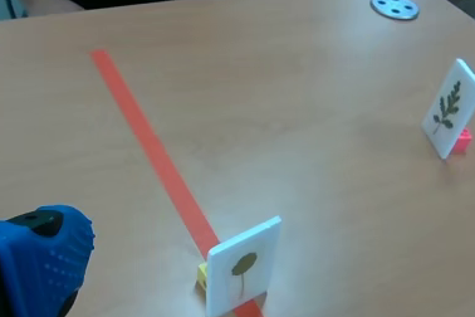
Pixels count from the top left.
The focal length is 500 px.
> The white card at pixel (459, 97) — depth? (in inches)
~19.8 inches
